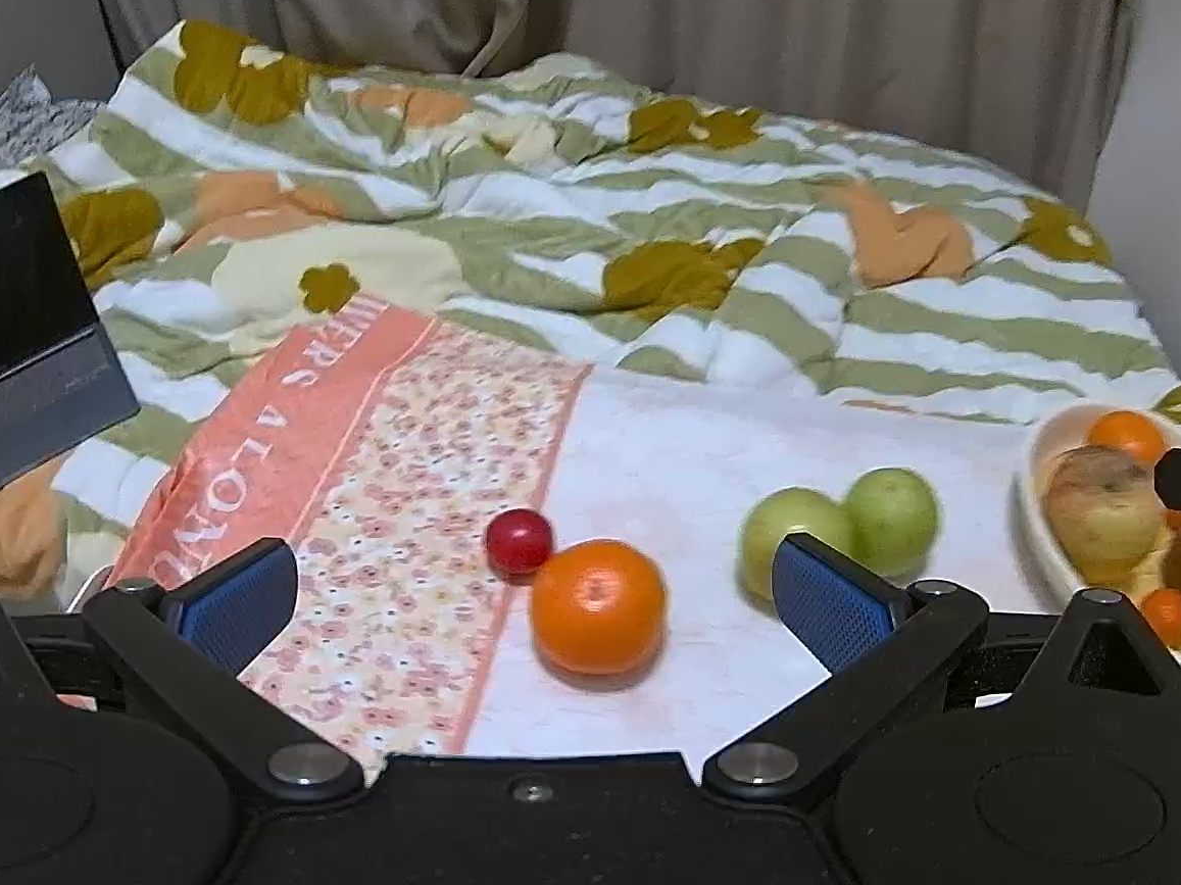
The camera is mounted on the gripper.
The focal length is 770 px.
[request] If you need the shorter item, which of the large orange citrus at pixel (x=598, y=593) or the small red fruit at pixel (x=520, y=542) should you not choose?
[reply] the large orange citrus
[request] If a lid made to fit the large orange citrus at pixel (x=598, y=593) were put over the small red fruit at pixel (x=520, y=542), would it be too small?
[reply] no
